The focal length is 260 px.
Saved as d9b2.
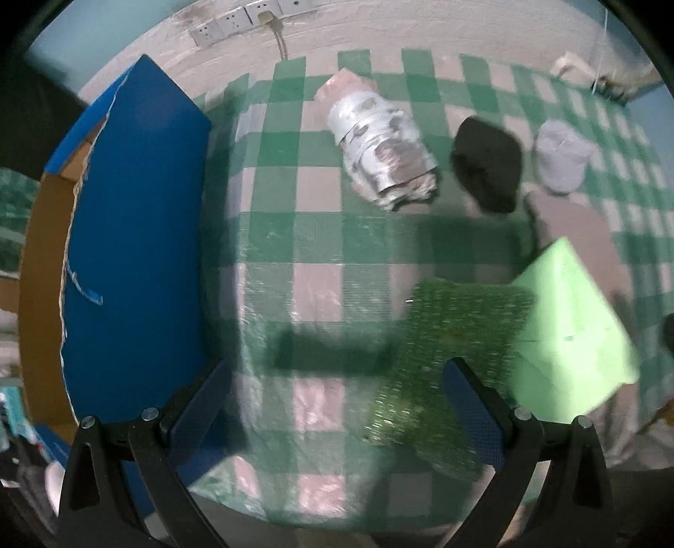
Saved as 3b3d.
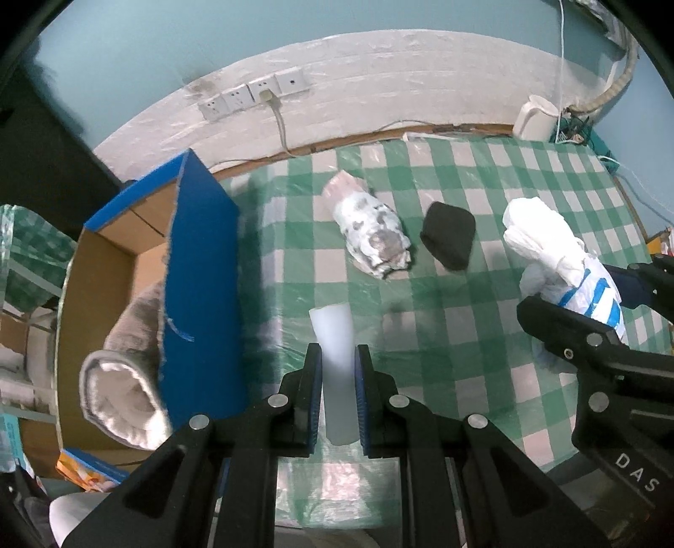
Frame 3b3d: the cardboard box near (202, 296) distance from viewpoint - 0.188 metres.
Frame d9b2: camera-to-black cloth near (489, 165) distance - 0.132 metres.
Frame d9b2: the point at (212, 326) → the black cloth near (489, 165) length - 0.217 metres.
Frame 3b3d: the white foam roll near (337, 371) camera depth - 0.115 metres.
